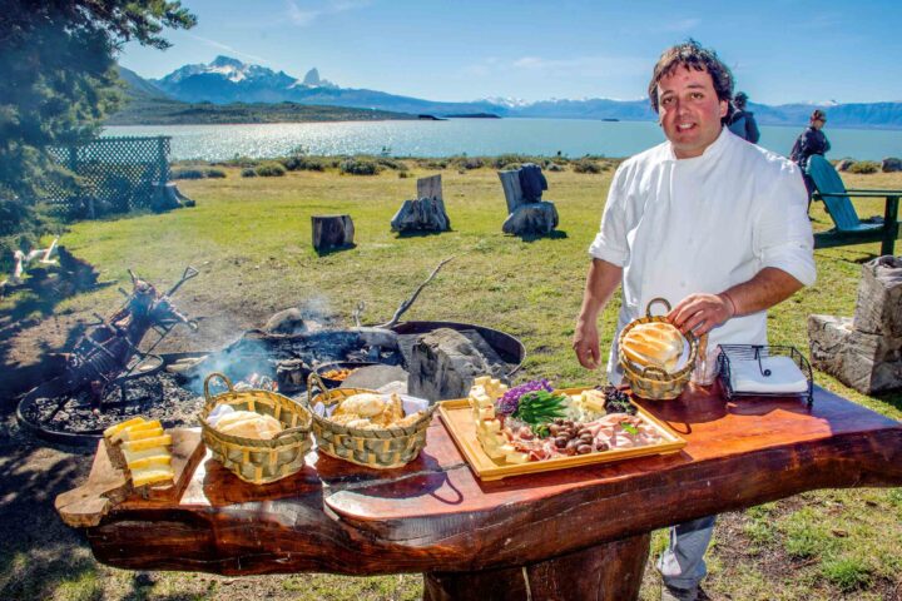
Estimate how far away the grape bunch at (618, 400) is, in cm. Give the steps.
Endpoints: (604, 406), (635, 406)
Physical size ≈ 12.6 cm
Size in pixels = 635 - 604 = 31 px
Focal length ≈ 640 px
Distance from the camera = focal length · physical size / size in pixels = 640 · 12.6 / 31 = 260.1 cm
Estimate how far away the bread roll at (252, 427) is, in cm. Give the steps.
Endpoints: (217, 421), (282, 429)
Physical size ≈ 22.2 cm
Size in pixels = √((282 - 217)² + (429 - 421)²) = 65 px
Distance from the camera = focal length · physical size / size in pixels = 640 · 22.2 / 65 = 218.6 cm
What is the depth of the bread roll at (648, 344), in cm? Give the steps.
Endpoints: (619, 347), (685, 347)
Physical size ≈ 27.7 cm
Size in pixels = 685 - 619 = 66 px
Distance from the camera = focal length · physical size / size in pixels = 640 · 27.7 / 66 = 268.6 cm
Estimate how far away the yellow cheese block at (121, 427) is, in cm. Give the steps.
Endpoints: (102, 435), (143, 416)
Physical size ≈ 15.2 cm
Size in pixels = √((143 - 102)² + (435 - 416)²) = 45 px
Distance from the camera = focal length · physical size / size in pixels = 640 · 15.2 / 45 = 216.2 cm
